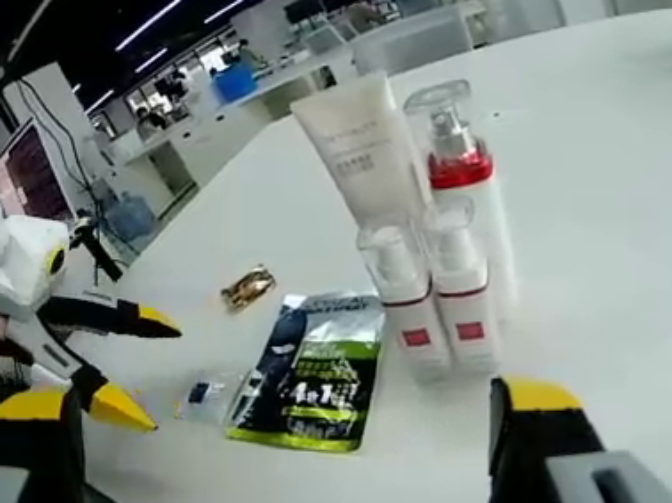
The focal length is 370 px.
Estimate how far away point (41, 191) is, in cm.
65.4
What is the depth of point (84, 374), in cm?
22.3
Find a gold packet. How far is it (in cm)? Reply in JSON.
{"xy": [258, 279], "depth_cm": 44.0}
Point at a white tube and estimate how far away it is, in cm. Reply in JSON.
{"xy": [352, 123], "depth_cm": 20.1}
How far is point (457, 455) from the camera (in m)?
0.164
